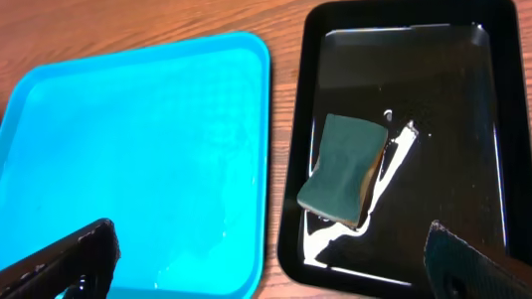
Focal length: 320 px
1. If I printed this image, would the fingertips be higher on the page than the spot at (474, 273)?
Yes.
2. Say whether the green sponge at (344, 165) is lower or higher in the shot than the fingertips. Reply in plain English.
The green sponge at (344, 165) is higher in the shot.
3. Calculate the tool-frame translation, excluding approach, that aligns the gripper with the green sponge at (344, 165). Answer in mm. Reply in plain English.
It's 64 mm right and 82 mm down.
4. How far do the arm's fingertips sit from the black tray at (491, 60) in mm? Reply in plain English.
Distance is 310 mm.
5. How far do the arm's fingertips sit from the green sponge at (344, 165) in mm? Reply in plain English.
Distance is 197 mm.
